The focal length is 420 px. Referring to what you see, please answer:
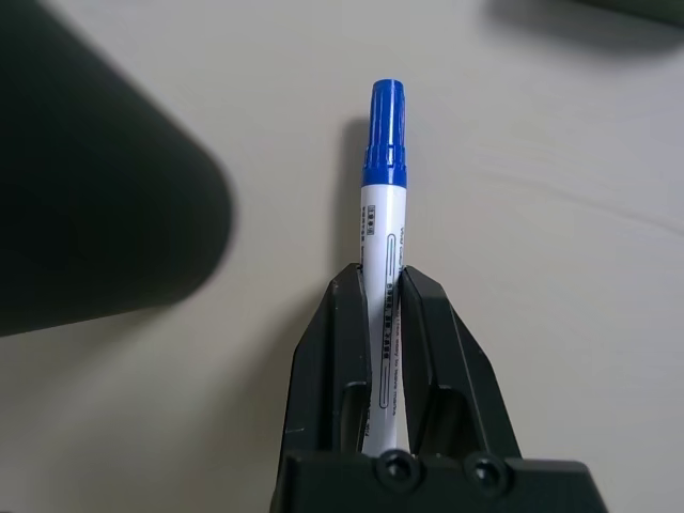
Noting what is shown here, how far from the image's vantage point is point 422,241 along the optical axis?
135 millimetres

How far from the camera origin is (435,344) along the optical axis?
90mm

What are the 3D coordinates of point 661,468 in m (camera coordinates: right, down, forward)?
(0.095, 0.062, 0.120)

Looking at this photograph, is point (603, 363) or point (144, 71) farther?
point (144, 71)

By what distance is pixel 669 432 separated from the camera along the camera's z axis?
120mm

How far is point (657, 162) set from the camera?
4.96 inches

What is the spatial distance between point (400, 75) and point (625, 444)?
135mm

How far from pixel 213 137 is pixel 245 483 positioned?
11.9cm

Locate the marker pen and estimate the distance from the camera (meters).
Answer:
[382, 268], 0.117 meters

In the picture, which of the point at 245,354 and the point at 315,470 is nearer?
the point at 315,470

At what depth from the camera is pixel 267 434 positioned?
0.450 ft

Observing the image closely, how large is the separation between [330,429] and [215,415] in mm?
81

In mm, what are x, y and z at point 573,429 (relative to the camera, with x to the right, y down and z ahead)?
(71, 52, 124)

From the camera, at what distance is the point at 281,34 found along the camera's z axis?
0.494 feet

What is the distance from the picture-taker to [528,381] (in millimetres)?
127

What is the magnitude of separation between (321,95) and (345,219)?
44 millimetres

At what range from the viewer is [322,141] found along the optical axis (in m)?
0.144
